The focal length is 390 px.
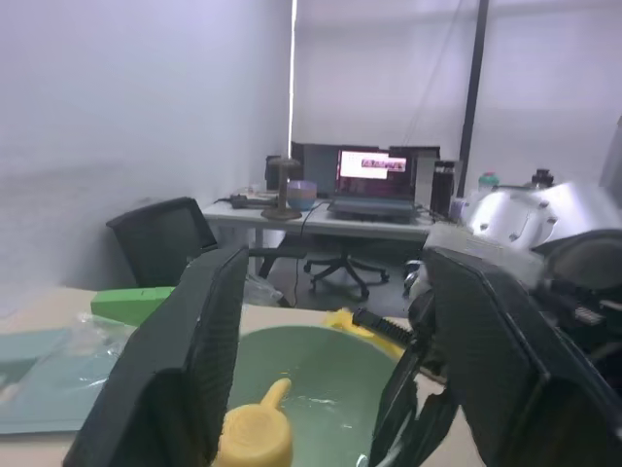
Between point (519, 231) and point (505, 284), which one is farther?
point (519, 231)

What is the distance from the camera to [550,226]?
23.2 centimetres

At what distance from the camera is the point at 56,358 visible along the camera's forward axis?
1.703ft

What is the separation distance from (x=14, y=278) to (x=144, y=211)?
34.9 cm

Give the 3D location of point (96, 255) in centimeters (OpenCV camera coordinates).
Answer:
(-50.7, 4.9, 89.9)

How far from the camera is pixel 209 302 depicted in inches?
2.73

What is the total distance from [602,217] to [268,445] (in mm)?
225

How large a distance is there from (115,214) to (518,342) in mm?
1025

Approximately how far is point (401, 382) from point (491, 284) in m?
0.141

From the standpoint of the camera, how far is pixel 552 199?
0.244 m

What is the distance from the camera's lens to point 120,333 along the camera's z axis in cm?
56.1

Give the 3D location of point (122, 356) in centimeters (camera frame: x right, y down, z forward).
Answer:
(-3.2, 2.1, 6.4)

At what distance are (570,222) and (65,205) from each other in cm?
90.8

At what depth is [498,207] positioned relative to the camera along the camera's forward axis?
250mm

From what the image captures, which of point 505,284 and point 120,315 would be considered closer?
point 505,284

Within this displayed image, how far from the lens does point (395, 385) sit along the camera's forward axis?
0.198 m

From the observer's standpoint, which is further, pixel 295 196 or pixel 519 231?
pixel 295 196

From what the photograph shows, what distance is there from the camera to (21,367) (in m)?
0.502

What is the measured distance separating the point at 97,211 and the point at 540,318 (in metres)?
0.989

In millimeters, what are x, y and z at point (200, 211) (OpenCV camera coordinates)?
(-358, -76, 1249)

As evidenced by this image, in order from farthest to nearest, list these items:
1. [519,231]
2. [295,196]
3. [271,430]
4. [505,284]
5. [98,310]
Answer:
[295,196]
[98,310]
[519,231]
[271,430]
[505,284]

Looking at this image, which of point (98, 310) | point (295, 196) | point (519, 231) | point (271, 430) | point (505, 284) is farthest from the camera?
point (295, 196)

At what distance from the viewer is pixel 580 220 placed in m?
0.225
